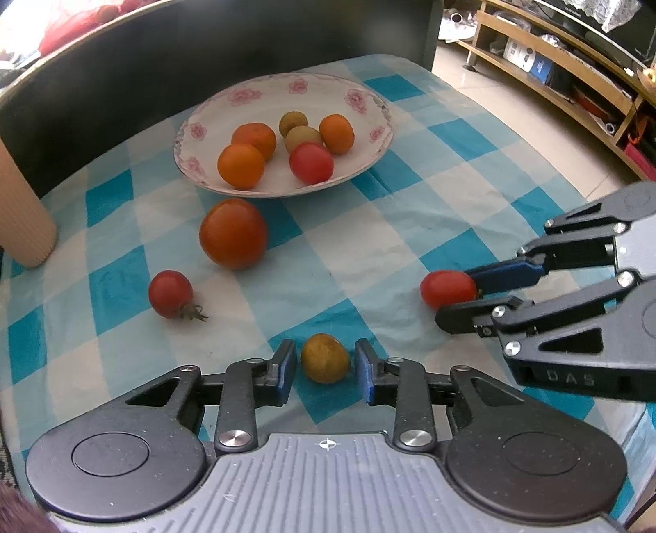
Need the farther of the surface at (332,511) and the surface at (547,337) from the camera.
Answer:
The surface at (547,337).
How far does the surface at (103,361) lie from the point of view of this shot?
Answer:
0.158 meters.
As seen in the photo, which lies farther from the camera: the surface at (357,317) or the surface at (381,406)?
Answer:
The surface at (357,317).
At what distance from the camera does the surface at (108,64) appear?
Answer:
0.182 meters.
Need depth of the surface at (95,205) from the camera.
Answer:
0.226 meters.
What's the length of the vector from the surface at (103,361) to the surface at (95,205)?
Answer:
0.159 meters.
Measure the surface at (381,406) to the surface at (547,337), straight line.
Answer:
0.096 meters.
